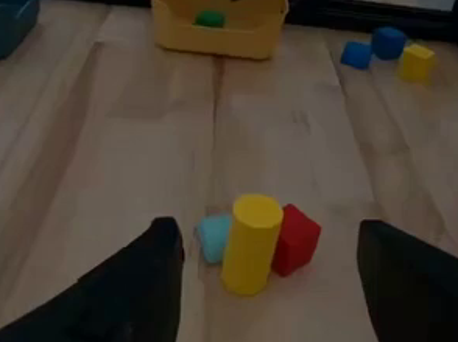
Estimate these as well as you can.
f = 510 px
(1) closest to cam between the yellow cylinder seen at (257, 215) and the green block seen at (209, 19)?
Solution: yellow cylinder
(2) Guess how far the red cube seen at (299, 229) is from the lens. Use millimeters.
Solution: 320
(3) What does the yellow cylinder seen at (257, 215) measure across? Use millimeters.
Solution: 27
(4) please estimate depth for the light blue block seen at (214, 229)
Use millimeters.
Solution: 329
